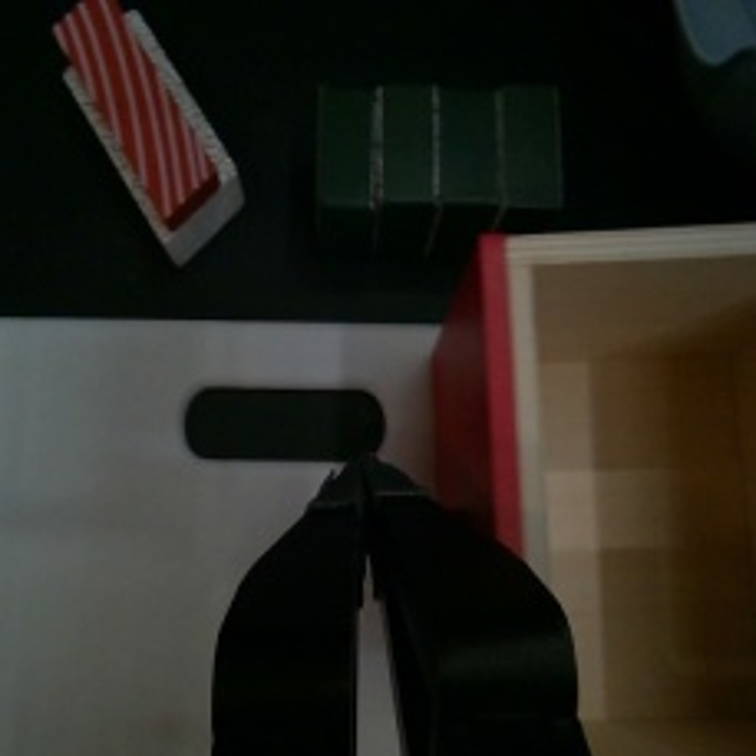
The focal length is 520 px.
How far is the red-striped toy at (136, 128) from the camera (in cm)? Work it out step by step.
Real span ≈ 3.8 cm
Endpoints: (106, 148), (190, 96)
Span in the image = √((190 − 106)² + (148 − 96)²) = 99 px
Distance from the camera = focal length × real span / span in the image = 520 × 3.8 / 99 = 20.0 cm
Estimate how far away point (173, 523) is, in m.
0.22
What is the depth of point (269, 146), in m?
0.23
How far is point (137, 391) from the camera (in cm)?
22.2
